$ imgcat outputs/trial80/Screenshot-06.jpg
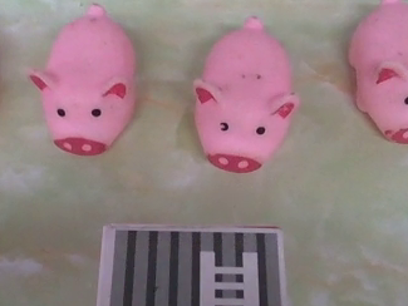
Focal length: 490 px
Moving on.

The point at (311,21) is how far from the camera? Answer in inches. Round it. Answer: 8 in.
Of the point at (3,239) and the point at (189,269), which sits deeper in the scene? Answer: The point at (3,239).
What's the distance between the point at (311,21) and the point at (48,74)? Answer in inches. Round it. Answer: 4 in.
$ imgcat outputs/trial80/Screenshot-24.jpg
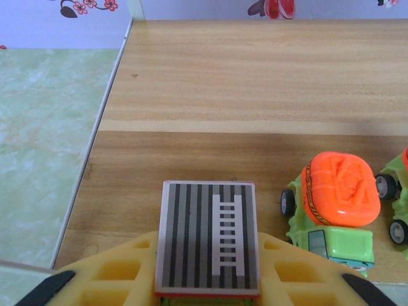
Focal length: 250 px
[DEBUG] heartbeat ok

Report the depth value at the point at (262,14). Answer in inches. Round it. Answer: 15 in.
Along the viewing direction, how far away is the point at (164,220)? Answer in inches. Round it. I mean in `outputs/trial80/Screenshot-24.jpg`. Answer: 3 in.
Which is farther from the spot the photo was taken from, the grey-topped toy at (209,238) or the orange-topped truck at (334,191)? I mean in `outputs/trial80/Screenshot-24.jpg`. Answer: The orange-topped truck.
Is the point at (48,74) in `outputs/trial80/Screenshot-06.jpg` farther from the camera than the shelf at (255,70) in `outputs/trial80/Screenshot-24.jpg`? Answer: No.
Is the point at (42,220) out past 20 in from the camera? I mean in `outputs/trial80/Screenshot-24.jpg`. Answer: No.
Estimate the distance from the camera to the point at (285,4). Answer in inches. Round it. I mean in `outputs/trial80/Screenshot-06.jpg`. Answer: 8 in.
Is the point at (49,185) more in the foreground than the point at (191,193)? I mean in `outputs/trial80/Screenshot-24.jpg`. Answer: No.
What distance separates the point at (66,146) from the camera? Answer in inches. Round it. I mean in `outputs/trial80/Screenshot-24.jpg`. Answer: 13 in.
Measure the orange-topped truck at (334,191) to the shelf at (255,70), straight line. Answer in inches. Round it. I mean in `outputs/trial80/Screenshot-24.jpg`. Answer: 4 in.
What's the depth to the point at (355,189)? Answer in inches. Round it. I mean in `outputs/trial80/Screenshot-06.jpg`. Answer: 7 in.
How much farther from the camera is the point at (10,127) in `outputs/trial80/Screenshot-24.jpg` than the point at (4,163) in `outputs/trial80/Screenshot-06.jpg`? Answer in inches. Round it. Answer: 8 in.
